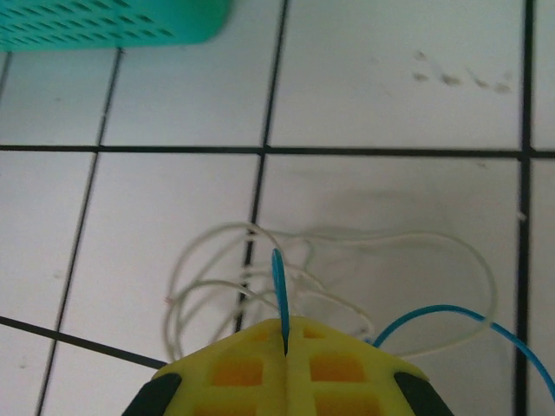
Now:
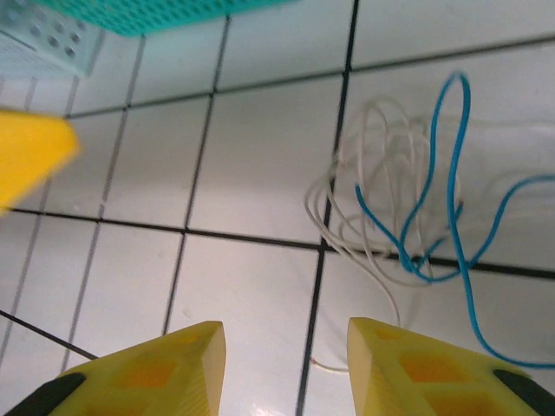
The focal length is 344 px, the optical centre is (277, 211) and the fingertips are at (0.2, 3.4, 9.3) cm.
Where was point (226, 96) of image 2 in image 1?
[115, 154]
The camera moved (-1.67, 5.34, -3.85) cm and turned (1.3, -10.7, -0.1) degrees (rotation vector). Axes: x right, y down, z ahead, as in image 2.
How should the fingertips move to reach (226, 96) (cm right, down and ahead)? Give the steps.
In image 1: (115, 154)
Lens distortion: small
Without the rotation = (115, 154) rotated by (-1.3, 10.7, 0.1) degrees = (188, 165)
Disparity in y = 165 - 96 = 69 px
Pixels from centre = 165 - 211 = -46 px
Depth = (focal length × move down - pixels from centre × move ahead) / disparity = (344 × 5.34 - (-46) × (-3.85)) / 69 = (1836.96 - 177.1) / 69 = 1659.86 / 69 = 24.1 cm
Right of the camera = (x - centre x) × depth / focal length = (226 - 277) × 24.1 / 344 = -3.6 cm
Down from the camera = (y - centre y) × depth / focal length = (96 - 211) × 24.1 / 344 = -8.1 cm
From the fingertips = (right, down, depth) - fingertips = (-3.6, -8.1, 24.1) - (0.2, 3.4, 9.3) = (-3.8, -11.5, 14.8) cm
Between the fingers? no
